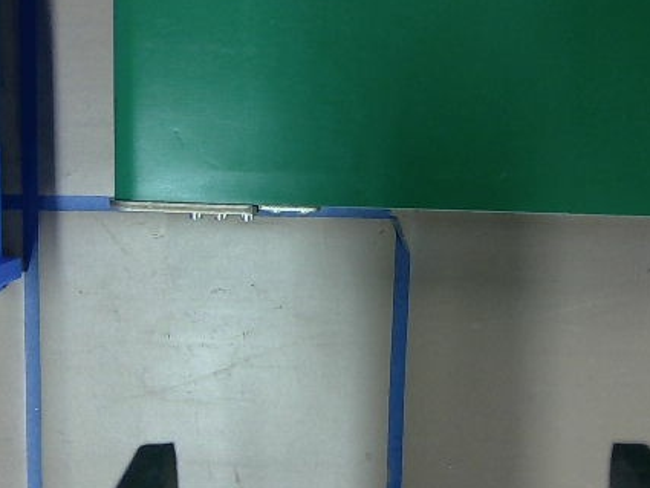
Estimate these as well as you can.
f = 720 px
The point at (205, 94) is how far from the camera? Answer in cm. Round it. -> 39 cm
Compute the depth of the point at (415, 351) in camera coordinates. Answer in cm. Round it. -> 48 cm
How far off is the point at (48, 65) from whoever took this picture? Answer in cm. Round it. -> 46 cm
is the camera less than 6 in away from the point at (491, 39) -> no
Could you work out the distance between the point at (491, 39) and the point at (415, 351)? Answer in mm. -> 210 mm
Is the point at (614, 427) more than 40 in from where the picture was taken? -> no
